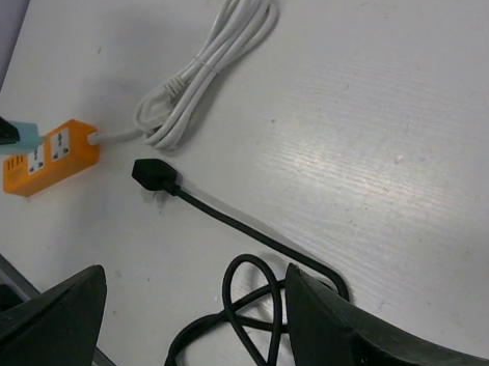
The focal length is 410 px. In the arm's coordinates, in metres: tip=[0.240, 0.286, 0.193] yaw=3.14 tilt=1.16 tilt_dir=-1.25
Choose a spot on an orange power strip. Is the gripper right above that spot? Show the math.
Orange power strip: at (64, 155)
Spot straight below the gripper: (353, 288)
Offset right in the picture ~ -0.305 m
Offset up in the picture ~ 0.155 m
Picture right, in the arm's axes = (cos(yaw), sin(yaw)) = (cos(3.14), sin(3.14)) = (-1.000, 0.002)
Picture up, in the arm's axes = (-sin(yaw), cos(yaw)) = (-0.002, -1.000)
Move = offset right * picture right + offset up * picture up = -0.305 * (-1.000, 0.002) + 0.155 * (-0.002, -1.000) = (0.305, -0.156) m
Goal = tip + move = (0.240, 0.286) + (0.305, -0.156) = (0.545, 0.130) m
Distance to move = sqrt(0.305**2 + (-0.156)**2) = 0.343 m
Lined up (within 0.02 m)? 0.343 >= 0.02, so no
